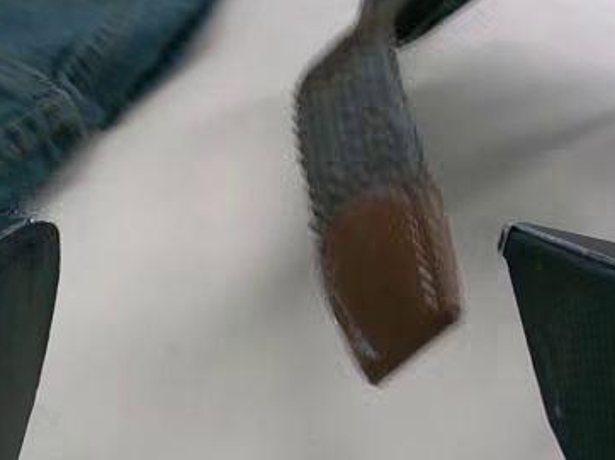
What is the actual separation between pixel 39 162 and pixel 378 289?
0.482ft

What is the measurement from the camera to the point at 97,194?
9.41 inches

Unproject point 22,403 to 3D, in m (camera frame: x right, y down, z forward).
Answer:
(-0.035, 0.021, 0.077)

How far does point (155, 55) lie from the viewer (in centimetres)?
27.9

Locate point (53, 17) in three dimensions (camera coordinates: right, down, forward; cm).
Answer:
(-10.7, -9.0, 26.8)

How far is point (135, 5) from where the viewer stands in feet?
0.939

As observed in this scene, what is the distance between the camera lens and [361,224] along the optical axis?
133 millimetres

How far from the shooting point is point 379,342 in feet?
0.408

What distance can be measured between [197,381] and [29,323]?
12.4 cm

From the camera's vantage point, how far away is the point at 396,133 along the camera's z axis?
14.3 cm

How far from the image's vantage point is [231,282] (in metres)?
0.227

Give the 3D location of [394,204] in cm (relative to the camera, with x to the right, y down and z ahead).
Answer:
(1.6, -0.5, 13.0)

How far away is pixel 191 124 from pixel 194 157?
0.063 ft

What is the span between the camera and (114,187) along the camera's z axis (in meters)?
0.243

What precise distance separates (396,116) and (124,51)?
6.19 inches

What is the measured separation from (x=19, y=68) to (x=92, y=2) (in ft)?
0.250

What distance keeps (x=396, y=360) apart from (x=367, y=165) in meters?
0.042

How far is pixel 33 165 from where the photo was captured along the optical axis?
219 millimetres
